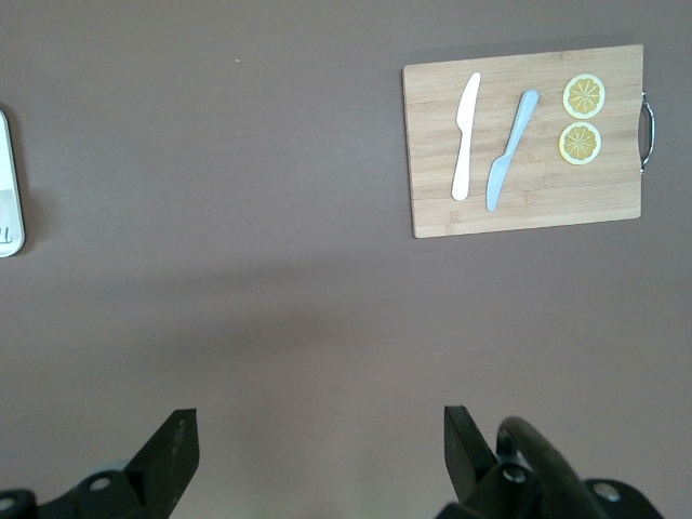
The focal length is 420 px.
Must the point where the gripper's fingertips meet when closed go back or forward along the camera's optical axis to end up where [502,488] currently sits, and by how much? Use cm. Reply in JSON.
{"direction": "back", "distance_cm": 6.5}

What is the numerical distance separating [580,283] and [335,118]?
44.0cm

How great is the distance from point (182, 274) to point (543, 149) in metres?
0.553

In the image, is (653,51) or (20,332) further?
(20,332)

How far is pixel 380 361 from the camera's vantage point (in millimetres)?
643

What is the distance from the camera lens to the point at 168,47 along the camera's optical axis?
57.6cm

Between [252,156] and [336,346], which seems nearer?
[252,156]

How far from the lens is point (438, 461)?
2.191 feet

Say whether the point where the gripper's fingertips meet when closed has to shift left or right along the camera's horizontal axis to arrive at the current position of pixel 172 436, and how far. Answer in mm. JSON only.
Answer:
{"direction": "left", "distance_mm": 46}

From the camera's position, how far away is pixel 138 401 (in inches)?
25.49

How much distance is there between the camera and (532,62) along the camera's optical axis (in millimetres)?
573

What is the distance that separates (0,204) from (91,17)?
29.5 cm

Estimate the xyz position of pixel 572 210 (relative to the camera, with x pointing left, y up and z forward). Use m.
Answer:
(-0.325, 0.074, 0.603)

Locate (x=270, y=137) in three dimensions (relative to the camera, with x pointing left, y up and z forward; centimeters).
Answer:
(11.0, 17.6, 59.5)

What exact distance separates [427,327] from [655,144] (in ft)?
1.394

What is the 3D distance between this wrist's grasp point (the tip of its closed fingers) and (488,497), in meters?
0.081

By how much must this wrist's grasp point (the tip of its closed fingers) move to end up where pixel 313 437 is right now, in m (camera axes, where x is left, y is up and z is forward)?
(0.045, -0.219, 0.495)

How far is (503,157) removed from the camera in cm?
58.9

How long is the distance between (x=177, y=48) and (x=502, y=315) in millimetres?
607

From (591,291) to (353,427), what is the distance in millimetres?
424

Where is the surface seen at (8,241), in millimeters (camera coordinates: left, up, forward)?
(498, 29, 606)

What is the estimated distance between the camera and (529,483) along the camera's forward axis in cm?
9.8

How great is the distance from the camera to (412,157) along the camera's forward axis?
1.934 ft

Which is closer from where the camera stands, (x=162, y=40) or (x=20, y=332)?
(x=162, y=40)

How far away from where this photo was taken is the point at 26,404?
64.6 centimetres
